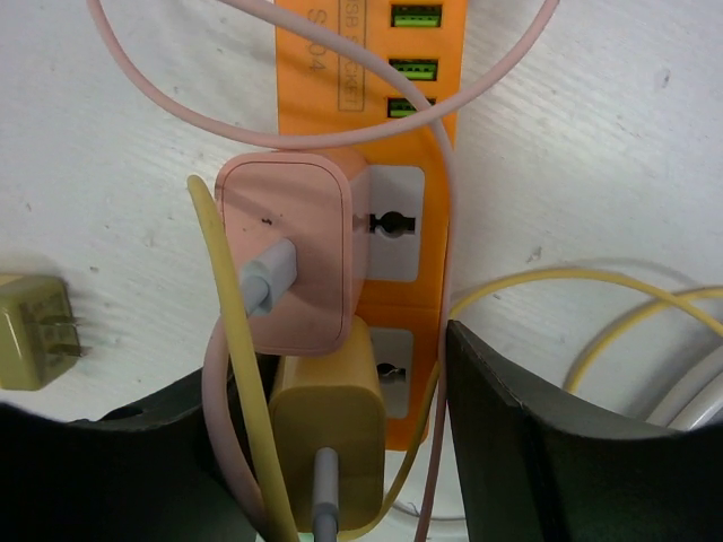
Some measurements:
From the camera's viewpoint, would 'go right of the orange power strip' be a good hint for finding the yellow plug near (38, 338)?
No

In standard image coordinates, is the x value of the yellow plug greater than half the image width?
No

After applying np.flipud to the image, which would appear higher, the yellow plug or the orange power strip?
The yellow plug

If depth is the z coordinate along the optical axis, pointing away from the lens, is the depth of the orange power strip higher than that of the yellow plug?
No

